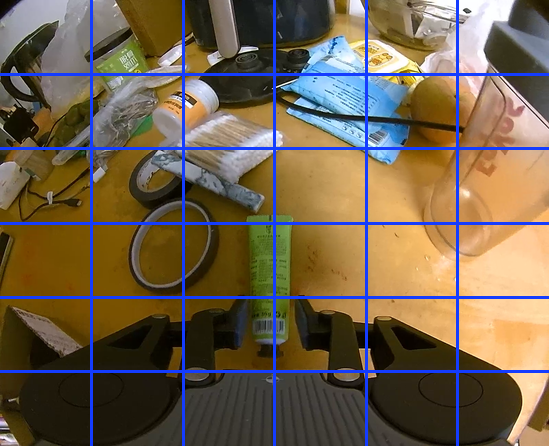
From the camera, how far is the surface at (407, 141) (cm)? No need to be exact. 22 centimeters
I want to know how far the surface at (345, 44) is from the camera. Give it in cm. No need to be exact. 25 centimeters
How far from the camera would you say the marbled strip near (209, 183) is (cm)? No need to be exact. 20 centimeters
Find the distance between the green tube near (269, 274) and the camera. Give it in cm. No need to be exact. 17 centimeters
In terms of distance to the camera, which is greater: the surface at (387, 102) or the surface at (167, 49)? the surface at (167, 49)
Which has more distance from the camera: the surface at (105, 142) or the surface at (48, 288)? the surface at (105, 142)
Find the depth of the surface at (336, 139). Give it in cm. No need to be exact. 23 centimeters
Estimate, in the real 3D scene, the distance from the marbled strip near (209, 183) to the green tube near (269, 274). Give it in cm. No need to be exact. 9 centimeters
